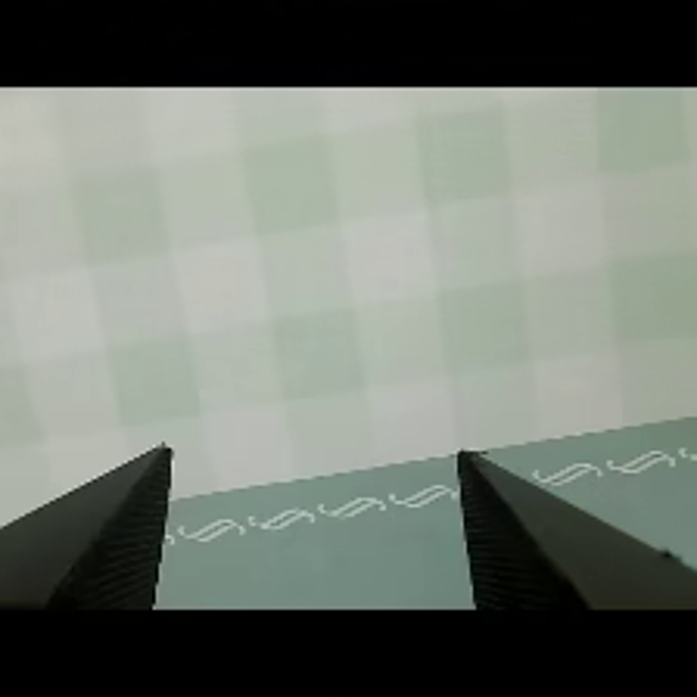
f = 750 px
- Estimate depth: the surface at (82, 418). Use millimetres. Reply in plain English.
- In this image, the depth of the surface at (82, 418) is roughly 353 millimeters.
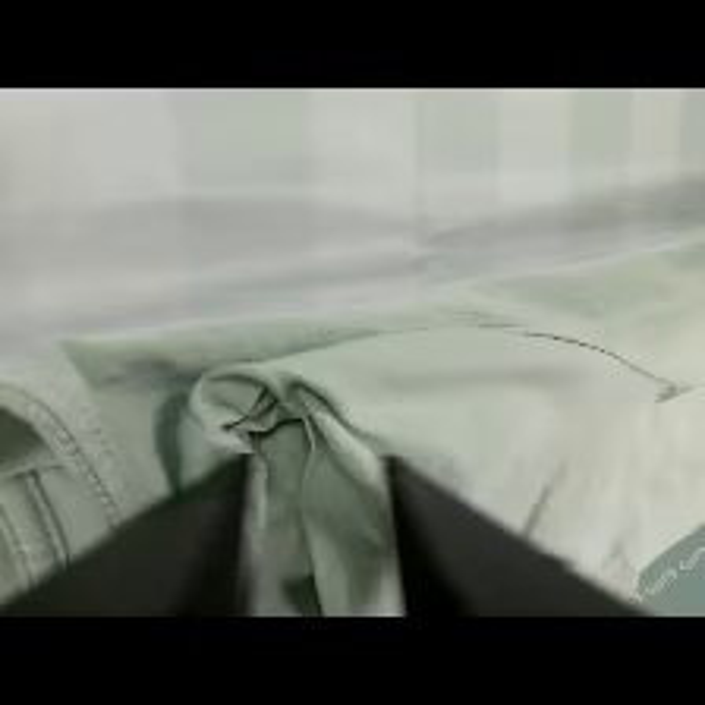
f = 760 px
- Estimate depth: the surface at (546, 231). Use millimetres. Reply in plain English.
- In this image, the depth of the surface at (546, 231) is roughly 273 millimeters.
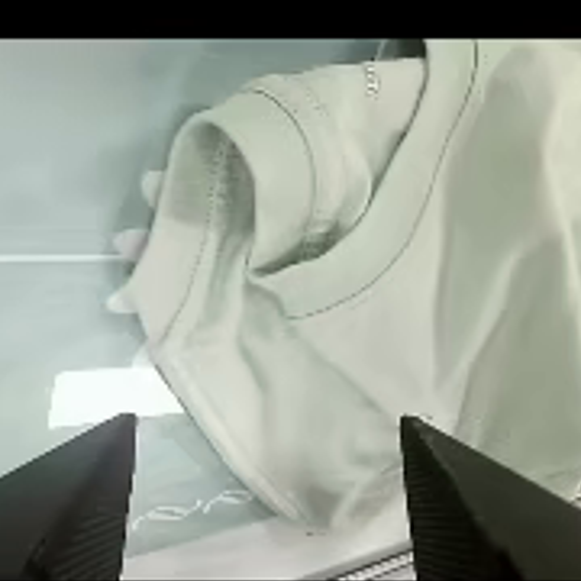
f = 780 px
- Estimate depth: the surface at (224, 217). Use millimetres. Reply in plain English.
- In this image, the depth of the surface at (224, 217) is roughly 264 millimeters.
